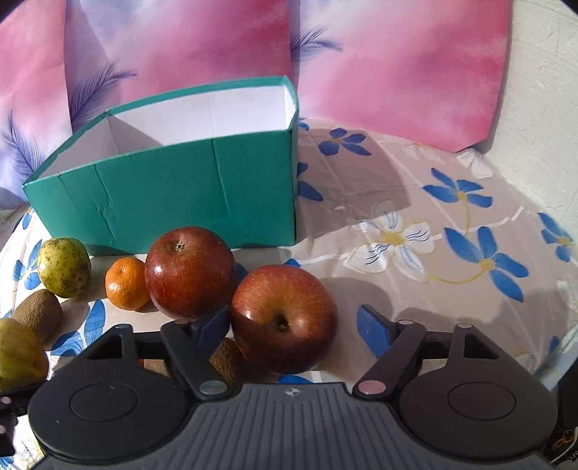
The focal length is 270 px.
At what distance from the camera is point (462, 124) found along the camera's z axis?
0.335m

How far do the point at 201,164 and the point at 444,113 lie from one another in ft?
1.248

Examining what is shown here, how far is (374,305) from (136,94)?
18.51 inches

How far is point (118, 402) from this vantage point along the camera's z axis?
4.3cm

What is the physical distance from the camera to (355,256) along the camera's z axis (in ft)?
0.754

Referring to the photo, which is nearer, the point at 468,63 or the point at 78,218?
the point at 78,218

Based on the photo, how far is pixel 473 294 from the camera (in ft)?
0.640

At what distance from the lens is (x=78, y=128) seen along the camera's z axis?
1.088ft

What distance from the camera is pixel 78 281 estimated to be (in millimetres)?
184

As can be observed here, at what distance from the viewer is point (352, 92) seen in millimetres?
398

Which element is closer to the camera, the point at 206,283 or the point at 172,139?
the point at 206,283

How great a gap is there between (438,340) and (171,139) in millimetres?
403

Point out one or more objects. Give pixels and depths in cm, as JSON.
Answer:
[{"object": "apple", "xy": [284, 318], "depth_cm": 14.0}]

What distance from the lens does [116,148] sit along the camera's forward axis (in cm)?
33.4

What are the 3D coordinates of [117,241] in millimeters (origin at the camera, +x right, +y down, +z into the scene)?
(-167, -3, 220)

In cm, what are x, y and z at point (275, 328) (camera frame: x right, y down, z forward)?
(-0.8, 4.4, 13.7)

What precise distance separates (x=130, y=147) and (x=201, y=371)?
1.361 ft

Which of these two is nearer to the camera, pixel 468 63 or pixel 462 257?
pixel 462 257
